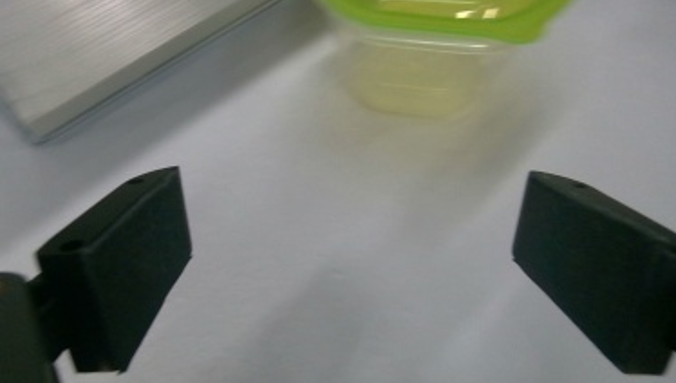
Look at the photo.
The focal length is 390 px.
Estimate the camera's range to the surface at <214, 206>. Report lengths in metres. 0.163 metres
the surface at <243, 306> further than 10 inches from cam no
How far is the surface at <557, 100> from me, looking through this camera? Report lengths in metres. 0.190 metres
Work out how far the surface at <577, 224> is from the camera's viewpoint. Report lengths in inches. 3.4 inches
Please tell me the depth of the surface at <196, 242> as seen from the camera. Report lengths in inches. 6.1 inches
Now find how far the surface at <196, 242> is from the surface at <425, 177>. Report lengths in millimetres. 99 millimetres
